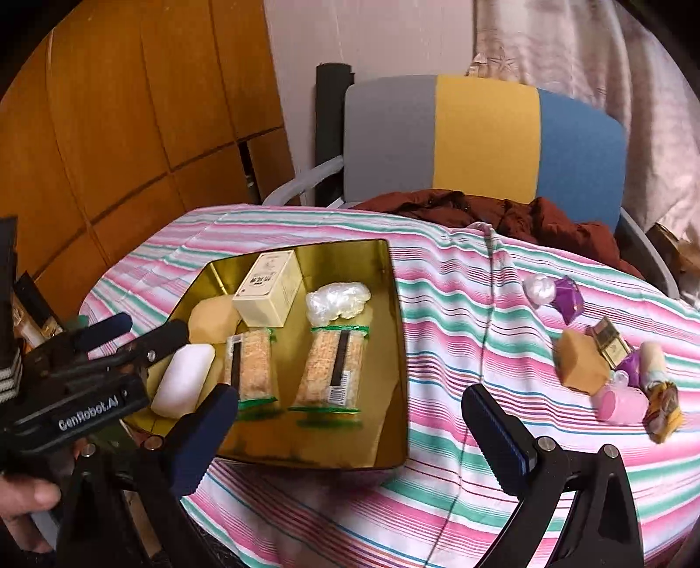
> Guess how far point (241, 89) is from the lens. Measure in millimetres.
About 892 millimetres
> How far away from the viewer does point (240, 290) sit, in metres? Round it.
About 0.30 metres
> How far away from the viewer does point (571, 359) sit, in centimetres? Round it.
About 20 centimetres
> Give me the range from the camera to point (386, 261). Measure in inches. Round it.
About 13 inches
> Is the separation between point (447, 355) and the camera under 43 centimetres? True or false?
True
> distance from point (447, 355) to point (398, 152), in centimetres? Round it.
About 87 centimetres
